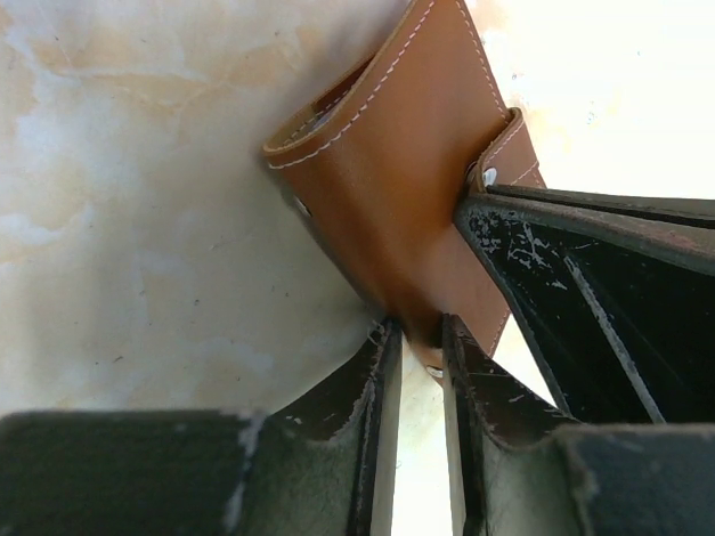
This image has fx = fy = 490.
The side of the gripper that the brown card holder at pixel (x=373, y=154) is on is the left.
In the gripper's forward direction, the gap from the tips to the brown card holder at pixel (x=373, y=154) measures 0.011 metres.
